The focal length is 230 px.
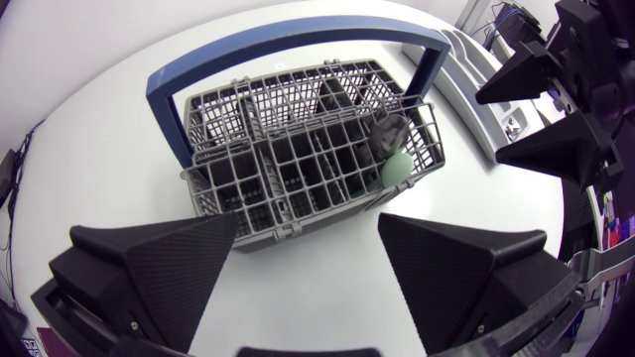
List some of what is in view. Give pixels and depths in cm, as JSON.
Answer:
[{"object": "pale green utensil", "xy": [396, 168], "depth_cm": 15.5}]

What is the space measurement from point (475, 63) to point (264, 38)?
26.79 inches

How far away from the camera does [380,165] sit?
0.171m

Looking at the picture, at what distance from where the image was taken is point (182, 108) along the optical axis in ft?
1.075

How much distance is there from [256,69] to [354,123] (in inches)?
10.22

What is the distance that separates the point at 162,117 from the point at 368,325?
0.298 metres

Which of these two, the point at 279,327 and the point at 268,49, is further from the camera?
the point at 279,327

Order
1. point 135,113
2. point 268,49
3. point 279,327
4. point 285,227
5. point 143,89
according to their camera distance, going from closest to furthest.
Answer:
point 268,49 < point 285,227 < point 279,327 < point 135,113 < point 143,89

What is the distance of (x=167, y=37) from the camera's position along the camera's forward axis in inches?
17.10

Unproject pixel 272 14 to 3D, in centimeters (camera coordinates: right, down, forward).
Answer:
(-9.0, -37.2, 47.5)

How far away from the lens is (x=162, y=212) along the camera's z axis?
0.254 m

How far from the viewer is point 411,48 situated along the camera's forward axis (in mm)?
415

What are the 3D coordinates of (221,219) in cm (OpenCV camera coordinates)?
(-3.7, 2.5, 8.9)

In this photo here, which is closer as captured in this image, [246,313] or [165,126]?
[165,126]

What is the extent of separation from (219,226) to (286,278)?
0.188m

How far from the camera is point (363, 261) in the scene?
25.5 cm

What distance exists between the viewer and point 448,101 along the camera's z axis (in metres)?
0.393

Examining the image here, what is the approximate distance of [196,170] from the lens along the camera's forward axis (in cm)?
15.4
